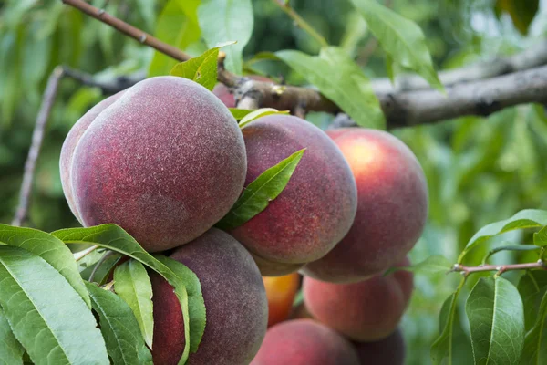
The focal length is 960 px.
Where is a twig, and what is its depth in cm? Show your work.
Pixel: (36, 145)
Edges: (17, 225), (57, 67)
Apparent size = √((57 - 17)² + (225 - 67)²) = 163 px
Physical size ≈ 9.6 cm
Distance from the camera = focal length · physical size / apparent size = 960 · 9.6 / 163 = 56.5 cm
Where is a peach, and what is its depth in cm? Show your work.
Pixel: (158, 162)
Edges: (67, 193), (240, 135)
Apparent size = √((240 - 67)² + (193 - 135)²) = 182 px
Physical size ≈ 6.9 cm
Distance from the camera = focal length · physical size / apparent size = 960 · 6.9 / 182 = 36.4 cm
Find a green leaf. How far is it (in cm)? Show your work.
Pixel: (339, 83)
Edges: (285, 50), (385, 120)
Apparent size = √((385 - 285)² + (120 - 50)²) = 122 px
Physical size ≈ 6.0 cm
Distance from the camera = focal length · physical size / apparent size = 960 · 6.0 / 122 = 47.2 cm
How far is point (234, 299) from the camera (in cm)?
36.6
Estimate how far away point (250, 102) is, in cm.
42.9
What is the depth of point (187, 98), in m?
0.37
